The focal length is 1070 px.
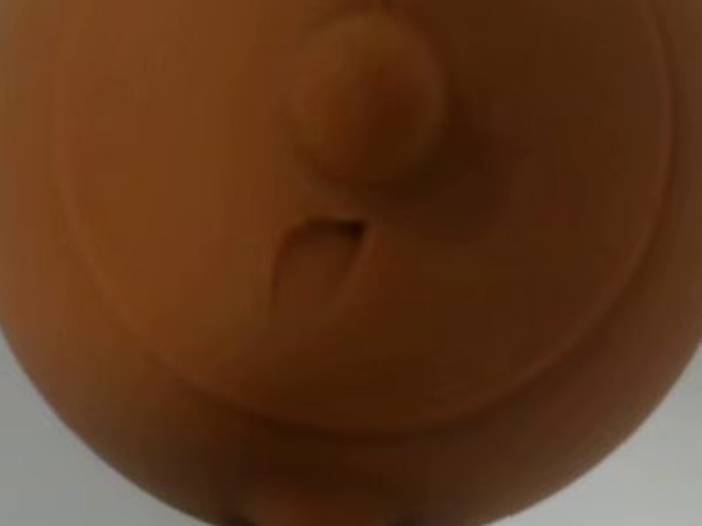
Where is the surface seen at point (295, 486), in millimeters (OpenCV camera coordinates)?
(-5, 21, 101)

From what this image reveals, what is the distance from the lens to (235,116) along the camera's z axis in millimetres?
99

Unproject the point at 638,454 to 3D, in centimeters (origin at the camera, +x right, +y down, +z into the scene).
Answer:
(6.4, 4.3, 24.4)

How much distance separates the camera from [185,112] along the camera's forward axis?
0.326ft

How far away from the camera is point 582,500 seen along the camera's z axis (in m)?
0.264

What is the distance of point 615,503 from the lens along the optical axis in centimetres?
25.7

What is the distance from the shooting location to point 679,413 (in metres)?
0.232

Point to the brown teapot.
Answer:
(354, 208)

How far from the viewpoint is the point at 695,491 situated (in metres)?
0.238

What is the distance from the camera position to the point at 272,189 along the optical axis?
0.099 m

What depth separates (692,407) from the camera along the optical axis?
229 millimetres
